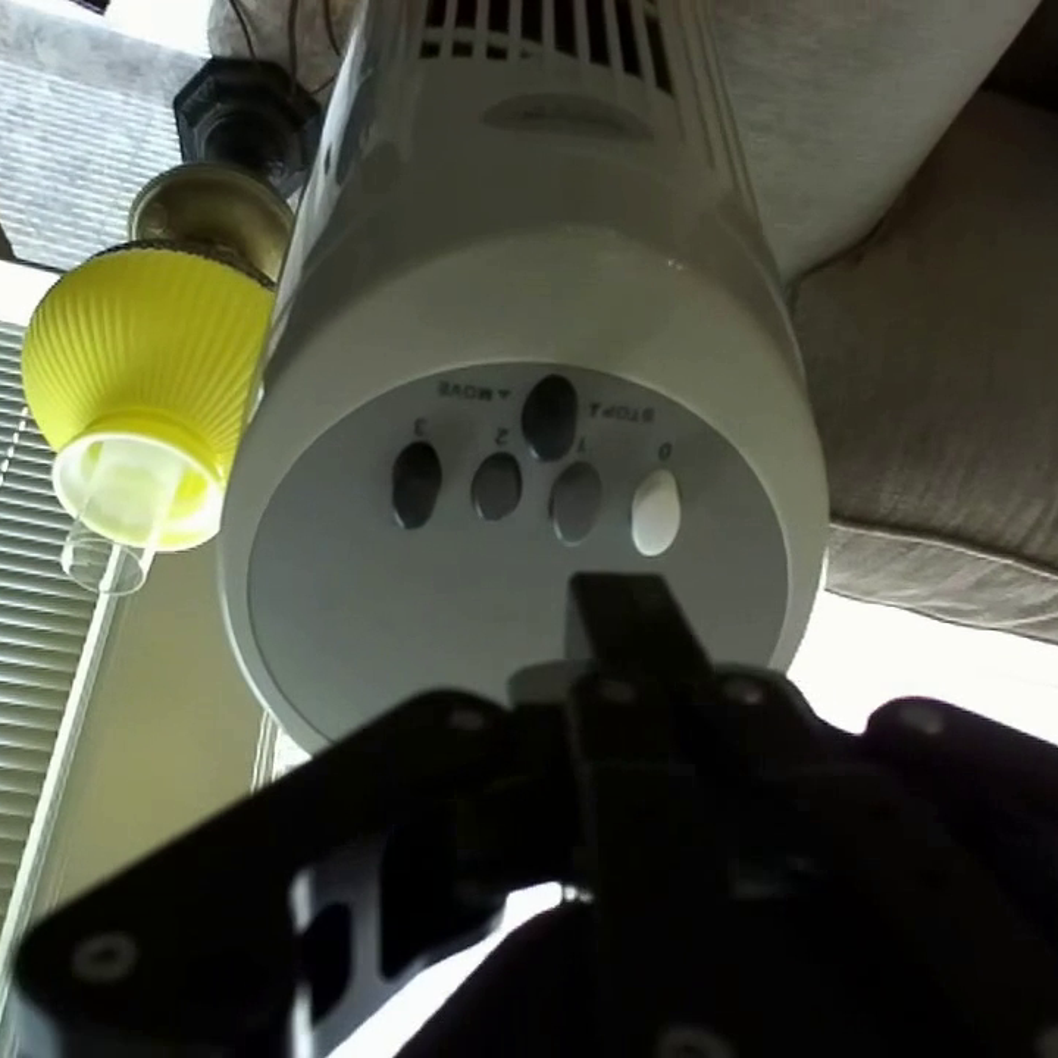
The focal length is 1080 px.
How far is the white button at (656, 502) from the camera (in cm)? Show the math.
Actual size ~ 1.9 cm
Edges: (656, 470), (656, 556)
Size in the image = 556 - 470 = 86 px
Depth = focal length * actual size / size in the image = 1080 * 1.9 / 86 = 23.9 cm
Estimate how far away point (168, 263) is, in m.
0.68
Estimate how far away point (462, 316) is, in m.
0.22
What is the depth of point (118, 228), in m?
1.06
